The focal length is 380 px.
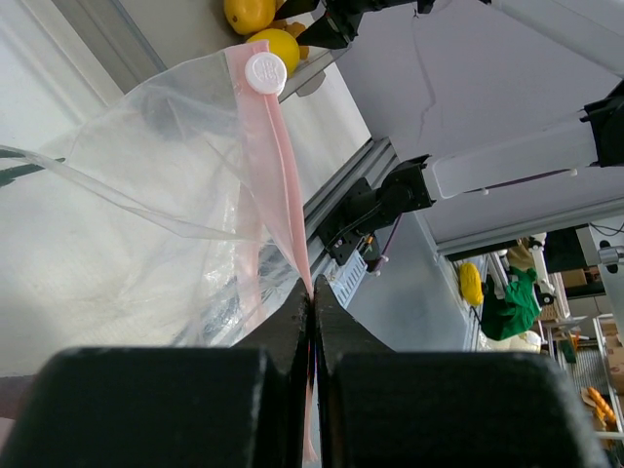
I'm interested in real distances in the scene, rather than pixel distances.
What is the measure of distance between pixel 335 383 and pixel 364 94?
849mm

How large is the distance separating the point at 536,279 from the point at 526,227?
68.2cm

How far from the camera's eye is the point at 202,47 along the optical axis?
45.8cm

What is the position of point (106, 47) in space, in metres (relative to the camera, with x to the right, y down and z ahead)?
(-0.195, -0.178, 0.353)

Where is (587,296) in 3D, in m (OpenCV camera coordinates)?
(2.903, 0.638, 4.023)

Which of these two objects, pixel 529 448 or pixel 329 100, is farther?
pixel 329 100

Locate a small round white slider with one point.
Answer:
(265, 72)

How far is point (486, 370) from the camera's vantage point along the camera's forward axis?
0.033m

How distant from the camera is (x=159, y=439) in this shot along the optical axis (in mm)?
30

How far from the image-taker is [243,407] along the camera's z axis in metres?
0.032

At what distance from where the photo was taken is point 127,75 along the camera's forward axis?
1.192ft

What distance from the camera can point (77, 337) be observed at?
0.281 meters

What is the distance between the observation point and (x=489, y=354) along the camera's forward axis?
0.035 m

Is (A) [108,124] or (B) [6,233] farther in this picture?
(A) [108,124]

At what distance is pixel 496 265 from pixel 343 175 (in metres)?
0.919

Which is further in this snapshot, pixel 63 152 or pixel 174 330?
pixel 174 330

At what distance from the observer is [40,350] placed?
0.855ft

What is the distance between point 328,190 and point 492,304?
106.9 cm

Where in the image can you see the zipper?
[280, 185]
